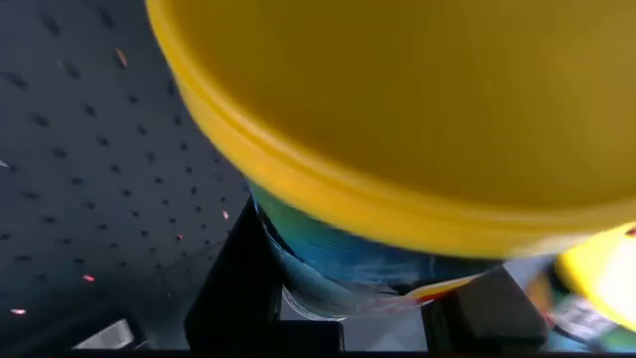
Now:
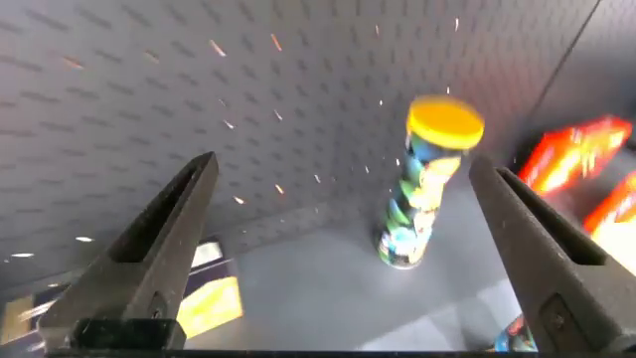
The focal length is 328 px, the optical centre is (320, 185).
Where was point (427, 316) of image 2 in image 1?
[391, 334]
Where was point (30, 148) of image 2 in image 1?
out of view
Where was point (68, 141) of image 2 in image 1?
out of view
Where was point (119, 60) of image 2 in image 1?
out of view
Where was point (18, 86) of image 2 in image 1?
out of view
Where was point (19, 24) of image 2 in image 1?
out of view
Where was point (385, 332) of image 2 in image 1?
out of view
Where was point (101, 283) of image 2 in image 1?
on the gripper
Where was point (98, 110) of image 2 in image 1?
out of view
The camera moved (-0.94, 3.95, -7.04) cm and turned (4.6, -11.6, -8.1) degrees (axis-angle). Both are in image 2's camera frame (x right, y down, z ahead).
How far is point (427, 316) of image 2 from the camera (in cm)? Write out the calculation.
Match in image 1: (391, 334)
Lens distortion: small
Without the rotation = (391, 334) rotated by (-4.6, 11.6, 8.1) degrees = (443, 392)
Disparity in y = 392 - 316 = 76 px
Pixels from centre = 392 - 185 = 207 px
Depth = (focal length · move down - pixels from centre · move ahead) / disparity = (328 · 3.95 - 207 · (-7.04)) / 76 = (1295.6 - (-1457.28)) / 76 = 2752.88 / 76 = 36.2 cm
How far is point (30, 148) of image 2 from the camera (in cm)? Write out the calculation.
Match in image 1: out of view, so can't triangulate
Estimated depth ≈ 23.8 cm
